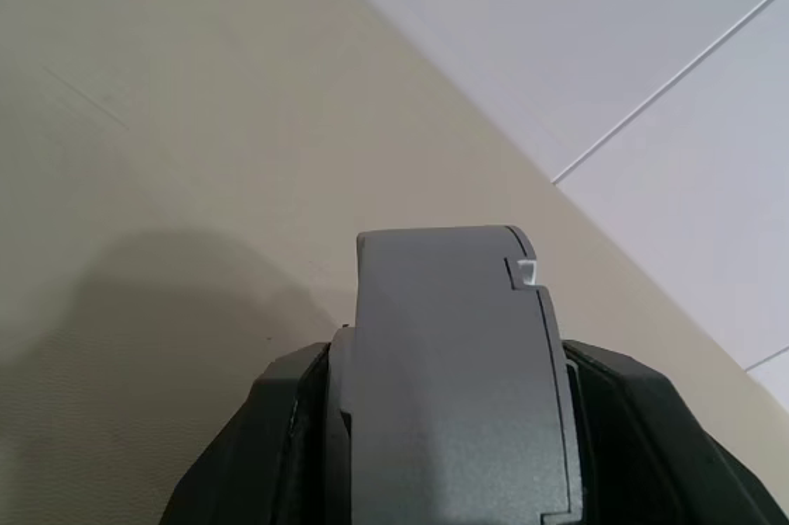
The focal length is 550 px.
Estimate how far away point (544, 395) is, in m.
0.072
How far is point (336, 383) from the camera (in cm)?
8.0
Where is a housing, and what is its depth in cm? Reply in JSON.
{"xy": [456, 433], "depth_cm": 6.9}
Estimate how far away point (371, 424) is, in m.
0.069
